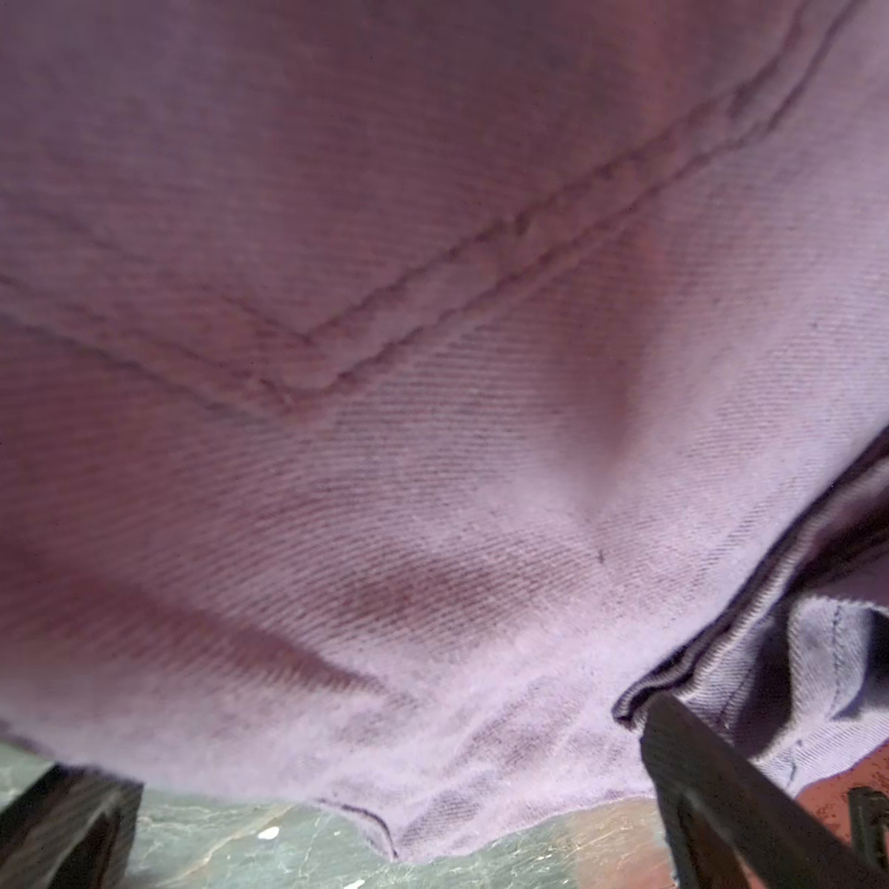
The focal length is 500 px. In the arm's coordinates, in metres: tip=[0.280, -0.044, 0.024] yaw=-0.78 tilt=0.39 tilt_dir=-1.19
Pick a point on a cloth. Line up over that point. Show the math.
Cloth: pixel (666, 322)
Spot straight below the gripper: (385, 708)
Error right in the image ~ 0.051 m
Error up in the image ~ 0.065 m
Image right, in the arm's axes = (cos(yaw), sin(yaw)) = (cos(-0.78), sin(-0.78)) = (0.711, -0.703)
Image up, in the arm's axes = (-sin(yaw), cos(yaw)) = (0.703, 0.711)
Move = error right * image right + error up * image up = 0.051 * (0.711, -0.703) + 0.065 * (0.703, 0.711) = (0.082, 0.010) m
Goal = tip + move = (0.280, -0.044) + (0.082, 0.010) = (0.362, -0.034) m
Length of the move = sqrt(0.082**2 + 0.010**2) = 0.083 m
Lined up before moving (within 0.02 m)? 0.083 >= 0.02, so no
